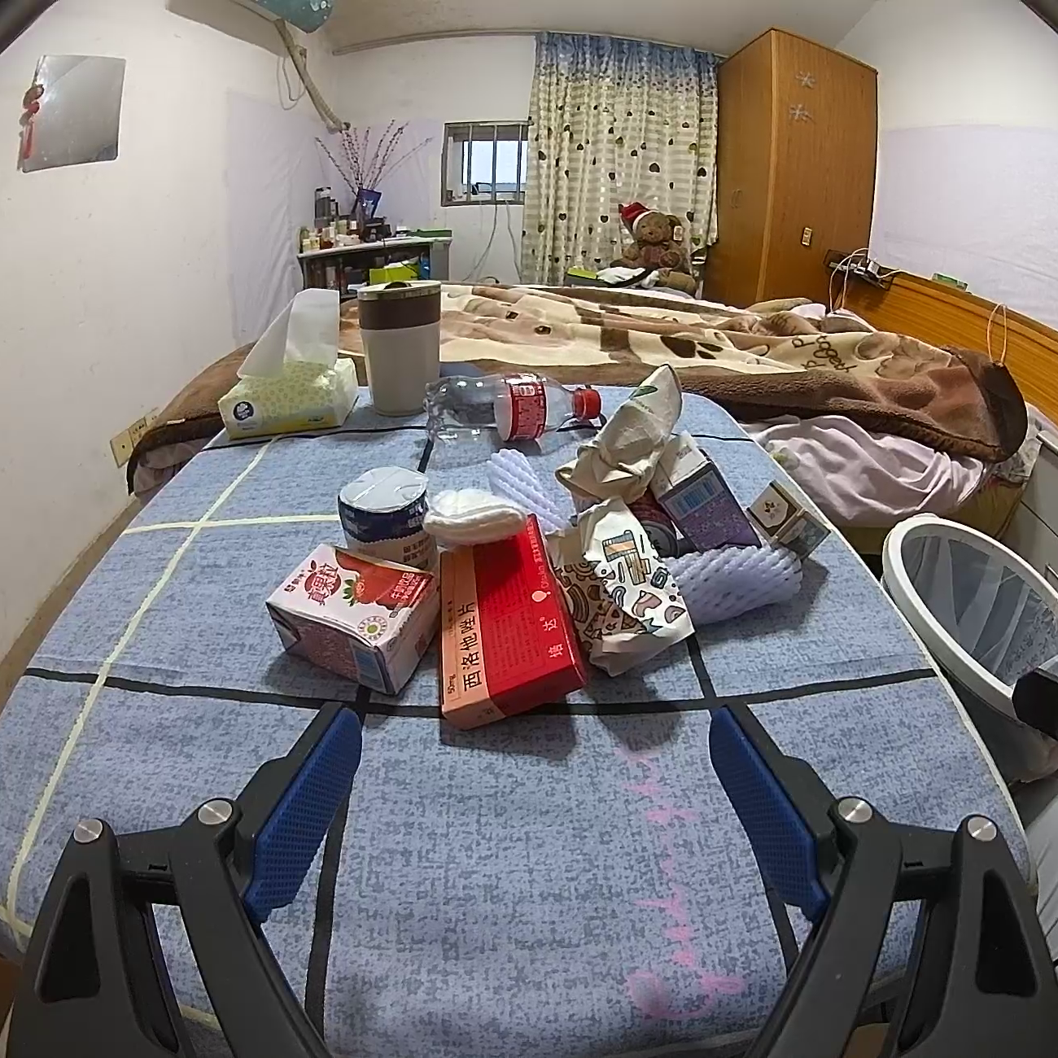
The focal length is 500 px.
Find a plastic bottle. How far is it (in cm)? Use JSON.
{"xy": [513, 408], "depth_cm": 39.3}
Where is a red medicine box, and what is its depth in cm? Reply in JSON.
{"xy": [509, 631], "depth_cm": 21.2}
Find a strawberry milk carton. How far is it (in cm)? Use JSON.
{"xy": [354, 615], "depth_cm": 21.3}
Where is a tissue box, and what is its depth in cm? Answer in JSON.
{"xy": [289, 400], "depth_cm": 42.4}
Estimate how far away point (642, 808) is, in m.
0.175
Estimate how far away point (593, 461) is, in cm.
23.8
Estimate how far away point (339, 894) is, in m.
0.139
